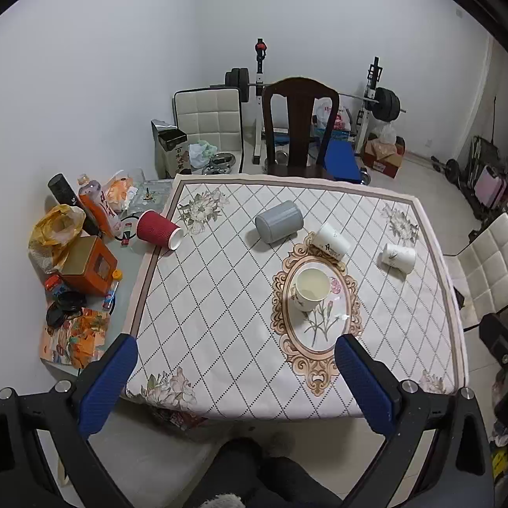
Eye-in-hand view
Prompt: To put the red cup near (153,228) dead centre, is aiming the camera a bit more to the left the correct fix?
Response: yes

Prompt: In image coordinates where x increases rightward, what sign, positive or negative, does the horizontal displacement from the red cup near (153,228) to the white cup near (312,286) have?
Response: positive

